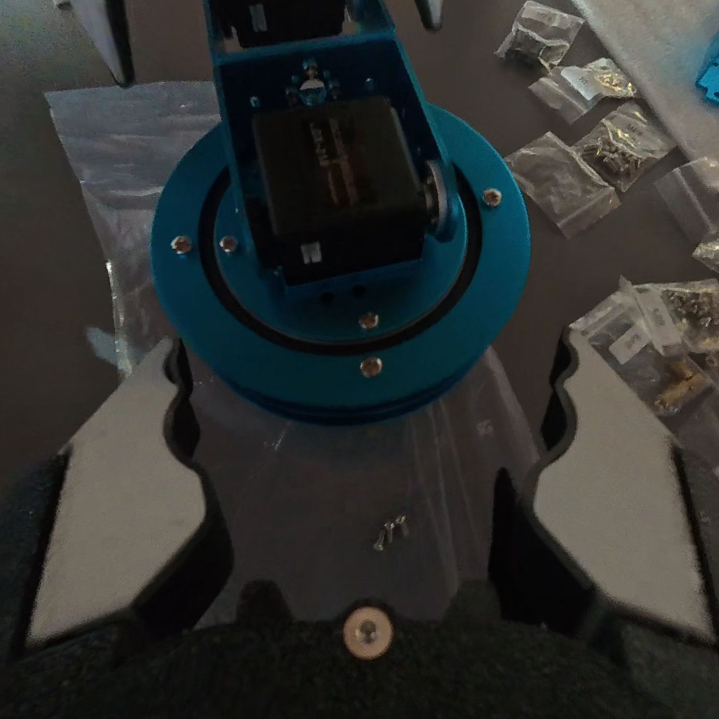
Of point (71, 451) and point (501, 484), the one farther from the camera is point (501, 484).
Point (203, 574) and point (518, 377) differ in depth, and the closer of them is point (203, 574).
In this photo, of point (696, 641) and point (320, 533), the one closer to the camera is point (696, 641).
